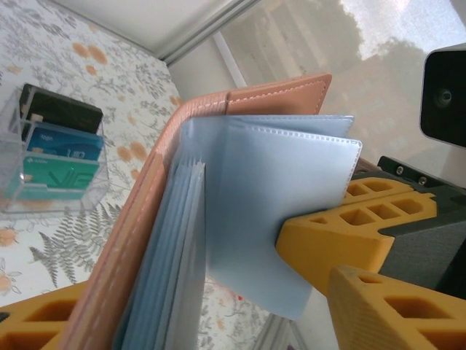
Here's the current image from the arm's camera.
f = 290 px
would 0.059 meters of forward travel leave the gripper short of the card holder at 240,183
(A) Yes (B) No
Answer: B
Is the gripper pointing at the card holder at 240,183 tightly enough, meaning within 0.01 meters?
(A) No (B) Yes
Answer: A
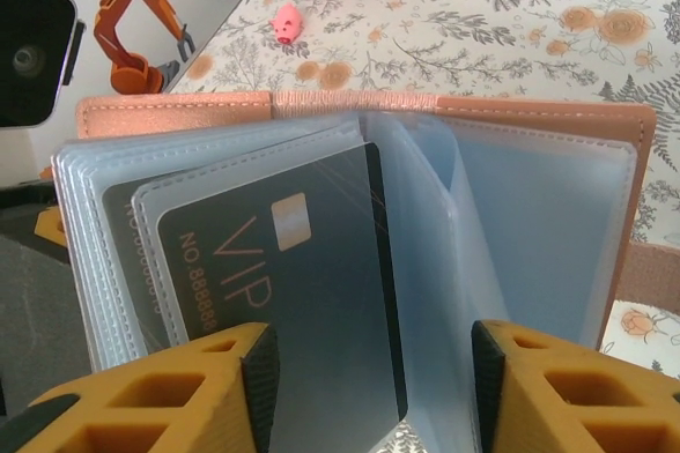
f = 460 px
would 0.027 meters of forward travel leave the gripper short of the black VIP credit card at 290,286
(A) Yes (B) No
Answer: B
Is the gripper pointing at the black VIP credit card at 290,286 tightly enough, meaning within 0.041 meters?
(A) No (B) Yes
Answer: B
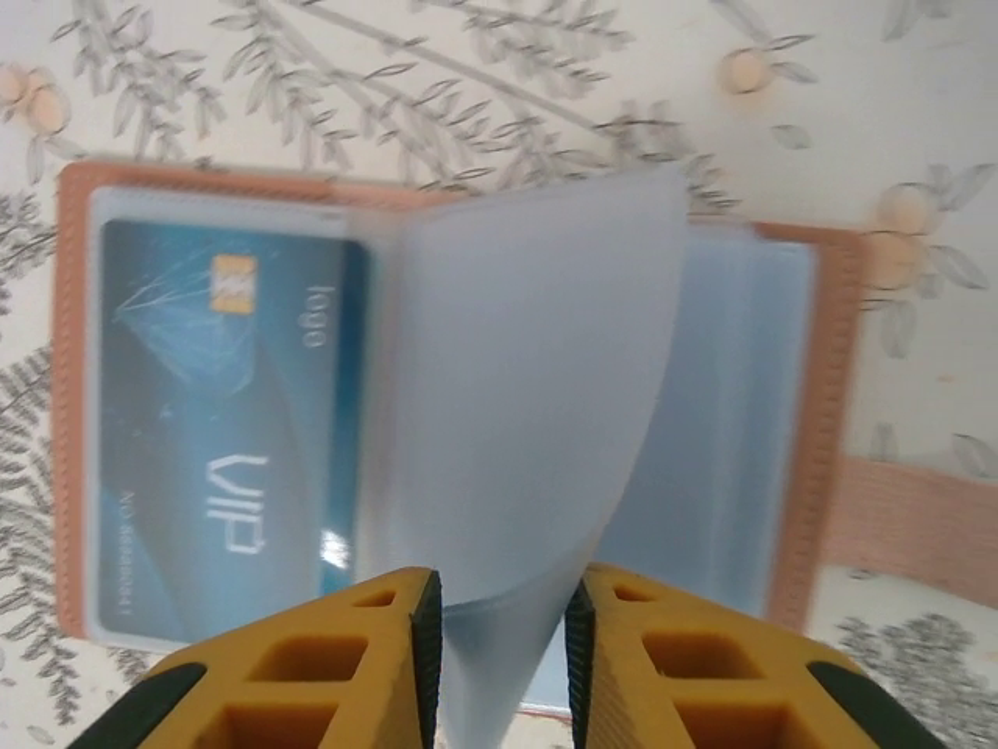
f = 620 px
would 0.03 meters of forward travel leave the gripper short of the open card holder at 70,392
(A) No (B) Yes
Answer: B
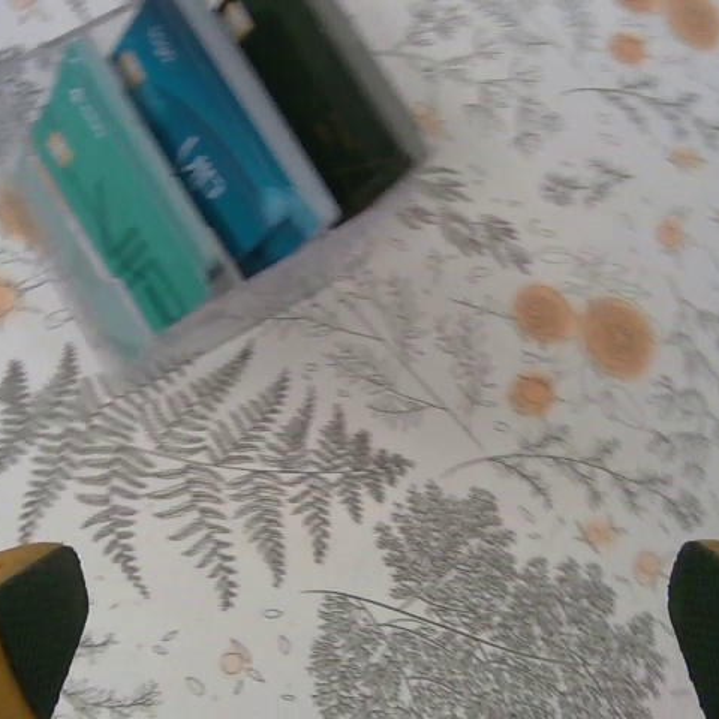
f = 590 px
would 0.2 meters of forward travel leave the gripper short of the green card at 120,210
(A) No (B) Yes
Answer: A
